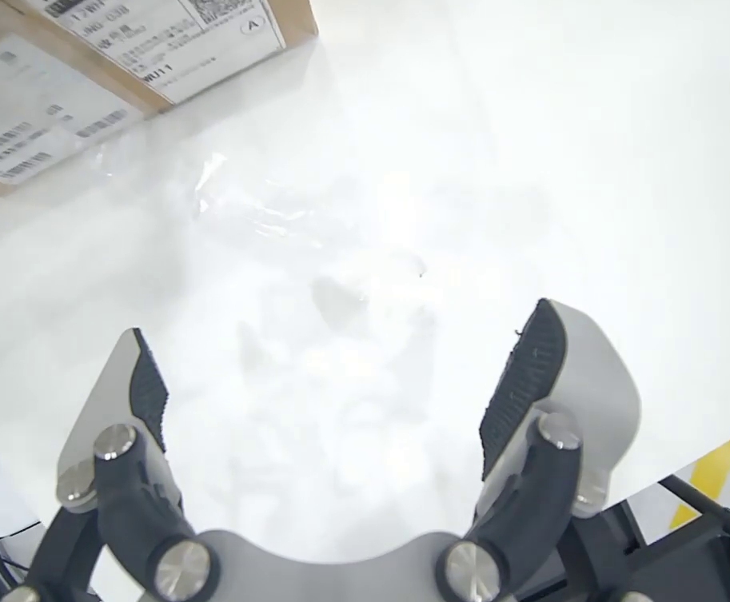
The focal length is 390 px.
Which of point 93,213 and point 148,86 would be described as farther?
point 93,213

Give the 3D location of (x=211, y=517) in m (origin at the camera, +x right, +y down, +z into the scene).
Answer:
(-0.110, 0.154, 0.256)

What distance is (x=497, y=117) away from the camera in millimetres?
222

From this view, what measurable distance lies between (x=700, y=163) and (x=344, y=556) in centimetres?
34.2

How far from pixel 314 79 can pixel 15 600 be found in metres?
0.245

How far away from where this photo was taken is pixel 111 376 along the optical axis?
9.2 centimetres

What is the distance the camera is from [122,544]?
0.061 m

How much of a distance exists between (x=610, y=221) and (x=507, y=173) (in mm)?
69

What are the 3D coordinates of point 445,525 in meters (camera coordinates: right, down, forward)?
(0.054, 0.154, 0.255)

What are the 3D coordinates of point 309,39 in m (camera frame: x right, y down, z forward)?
(-0.033, -0.148, 0.212)

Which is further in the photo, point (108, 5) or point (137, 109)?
point (137, 109)

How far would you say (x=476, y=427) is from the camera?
24.5 cm

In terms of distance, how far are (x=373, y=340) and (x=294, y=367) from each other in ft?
0.176

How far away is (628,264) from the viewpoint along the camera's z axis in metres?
0.232

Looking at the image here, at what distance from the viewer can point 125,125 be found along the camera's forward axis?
21.5cm

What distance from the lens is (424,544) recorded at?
0.196 feet

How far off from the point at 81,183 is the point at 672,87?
36.4cm

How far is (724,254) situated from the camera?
231 mm

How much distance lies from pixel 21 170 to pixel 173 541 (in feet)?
0.845

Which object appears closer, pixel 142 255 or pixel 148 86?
pixel 148 86

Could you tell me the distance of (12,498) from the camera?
1.651 ft

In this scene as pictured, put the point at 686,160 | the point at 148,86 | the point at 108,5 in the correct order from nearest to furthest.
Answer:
the point at 108,5 → the point at 148,86 → the point at 686,160

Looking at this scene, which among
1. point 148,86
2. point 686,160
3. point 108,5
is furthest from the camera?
point 686,160
